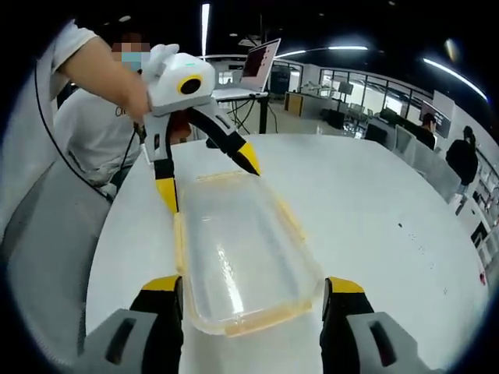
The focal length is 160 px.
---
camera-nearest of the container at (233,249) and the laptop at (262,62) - the container
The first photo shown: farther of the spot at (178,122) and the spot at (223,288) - the spot at (178,122)
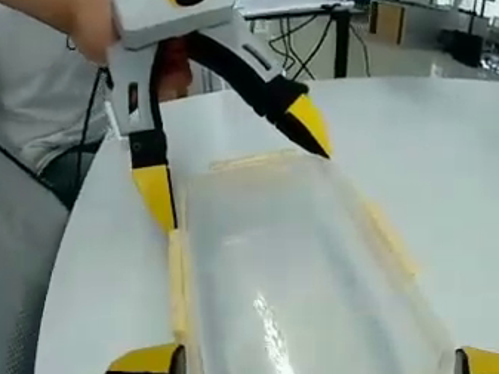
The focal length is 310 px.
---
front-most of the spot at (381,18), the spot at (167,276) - the spot at (167,276)
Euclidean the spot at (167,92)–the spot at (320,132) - 127 mm
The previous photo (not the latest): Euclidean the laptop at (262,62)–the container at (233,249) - 665 mm
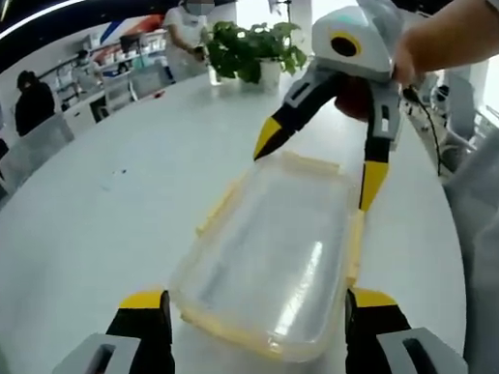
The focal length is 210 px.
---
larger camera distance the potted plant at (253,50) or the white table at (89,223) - the potted plant
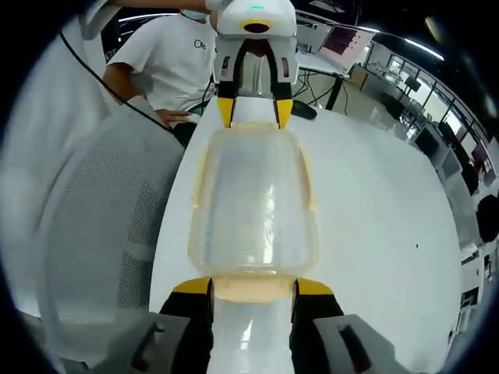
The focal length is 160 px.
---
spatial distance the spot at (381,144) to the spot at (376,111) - 3278 mm
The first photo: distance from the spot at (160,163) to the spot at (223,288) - 150 mm
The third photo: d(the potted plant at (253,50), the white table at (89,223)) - 643 mm
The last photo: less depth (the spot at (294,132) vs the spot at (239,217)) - the spot at (239,217)
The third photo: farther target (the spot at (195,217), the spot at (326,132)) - the spot at (326,132)
